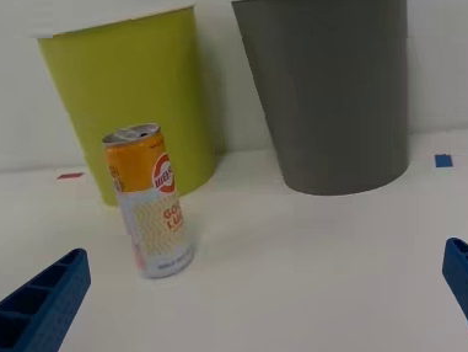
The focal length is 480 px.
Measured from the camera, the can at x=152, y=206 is 41.8 cm away.
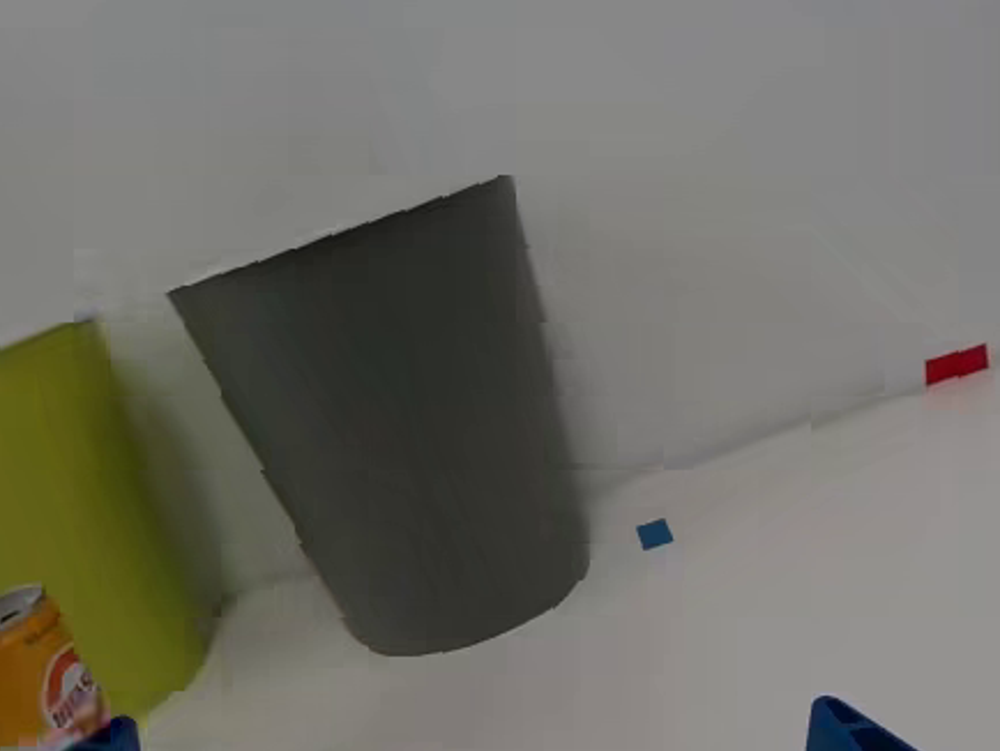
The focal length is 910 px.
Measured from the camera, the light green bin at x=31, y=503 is 48.3 cm away.
